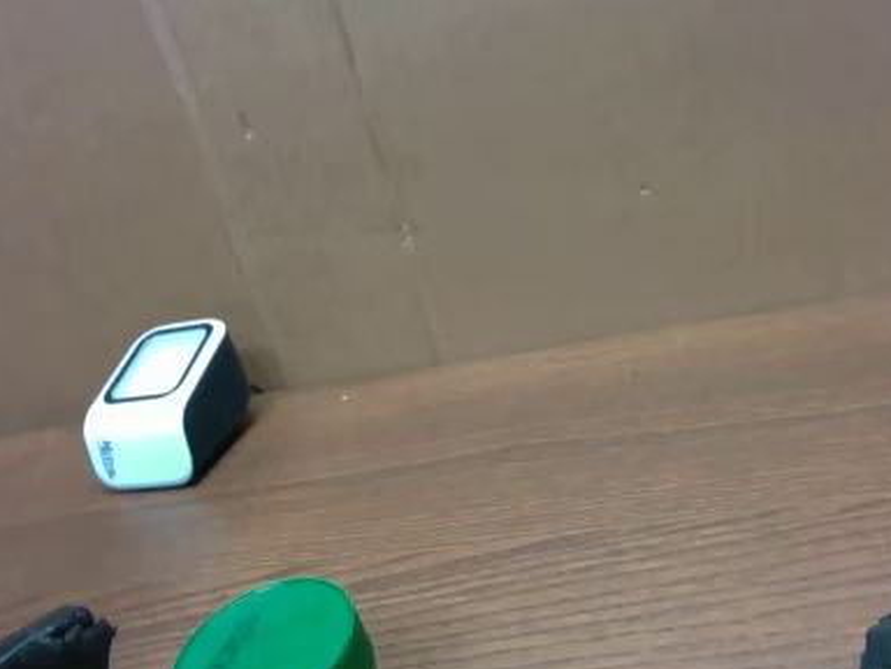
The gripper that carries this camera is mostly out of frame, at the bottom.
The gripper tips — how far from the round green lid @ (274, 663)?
7.2 inches
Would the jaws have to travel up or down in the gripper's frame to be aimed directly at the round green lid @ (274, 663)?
down
